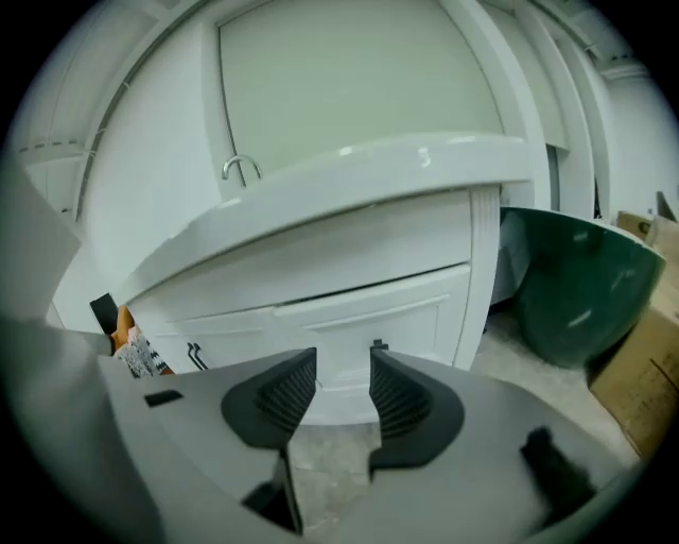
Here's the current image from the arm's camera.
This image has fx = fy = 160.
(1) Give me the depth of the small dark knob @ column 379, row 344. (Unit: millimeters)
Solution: Around 244 millimeters.
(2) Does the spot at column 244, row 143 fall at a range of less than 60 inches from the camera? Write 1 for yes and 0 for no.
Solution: 1
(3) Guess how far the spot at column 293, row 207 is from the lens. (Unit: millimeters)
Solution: Around 134 millimeters.
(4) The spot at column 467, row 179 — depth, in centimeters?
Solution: Around 11.4 centimeters.
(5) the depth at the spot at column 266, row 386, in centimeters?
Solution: Around 6.0 centimeters.
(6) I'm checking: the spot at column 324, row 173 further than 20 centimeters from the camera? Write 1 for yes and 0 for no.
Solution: 0
